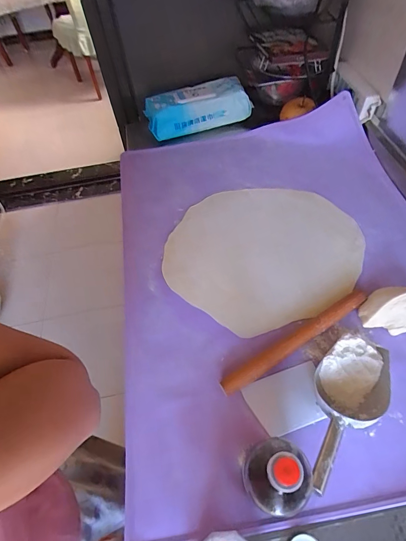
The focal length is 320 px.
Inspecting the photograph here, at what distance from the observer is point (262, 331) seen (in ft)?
1.753

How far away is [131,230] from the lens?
68.4 cm

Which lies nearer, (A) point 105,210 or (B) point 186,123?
(B) point 186,123

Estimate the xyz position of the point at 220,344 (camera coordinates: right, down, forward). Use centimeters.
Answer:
(2.8, 12.0, 52.7)

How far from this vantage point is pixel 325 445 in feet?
1.285

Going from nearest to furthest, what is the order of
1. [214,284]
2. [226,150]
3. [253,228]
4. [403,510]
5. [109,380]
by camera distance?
[403,510], [214,284], [253,228], [226,150], [109,380]

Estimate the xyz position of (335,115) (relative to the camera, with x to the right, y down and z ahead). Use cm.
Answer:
(30.2, -35.3, 73.1)

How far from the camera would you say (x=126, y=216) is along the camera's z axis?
27.98 inches

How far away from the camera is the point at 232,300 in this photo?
57.2 centimetres

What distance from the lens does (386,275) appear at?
576mm

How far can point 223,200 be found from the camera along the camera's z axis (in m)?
0.711

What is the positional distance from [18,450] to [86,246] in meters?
1.621

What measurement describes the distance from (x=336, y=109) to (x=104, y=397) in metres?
1.193

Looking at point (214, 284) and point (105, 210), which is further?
point (105, 210)

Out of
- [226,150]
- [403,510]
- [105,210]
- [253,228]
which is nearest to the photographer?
[403,510]

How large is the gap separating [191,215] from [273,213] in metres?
0.172

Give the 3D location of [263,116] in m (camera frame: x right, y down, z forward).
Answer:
(0.155, -0.398, 0.834)

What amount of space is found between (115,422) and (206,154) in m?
0.985

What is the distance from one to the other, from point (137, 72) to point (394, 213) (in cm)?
70.6

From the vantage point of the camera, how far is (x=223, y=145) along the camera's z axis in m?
0.797

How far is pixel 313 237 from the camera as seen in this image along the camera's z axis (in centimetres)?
63.8

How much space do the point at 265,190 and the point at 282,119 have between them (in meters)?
0.198
